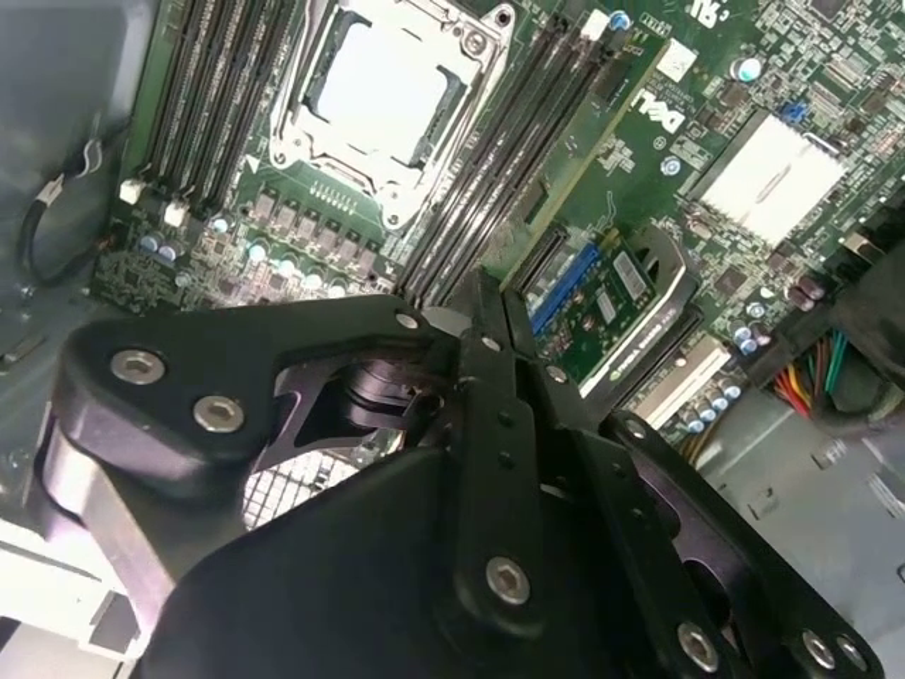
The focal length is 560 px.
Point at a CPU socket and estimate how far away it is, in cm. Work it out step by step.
Pixel: (388, 88)
Edges: (292, 66), (472, 125)
Size in pixels = sqrt((472 - 292)^2 + (125 - 66)^2) = 189 px
True size: about 7.6 cm
Depth = focal length * true size / size in pixels = 560 * 7.6 / 189 = 22.5 cm
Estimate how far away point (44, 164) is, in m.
0.201
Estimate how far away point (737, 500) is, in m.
0.277
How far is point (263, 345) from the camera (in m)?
0.089
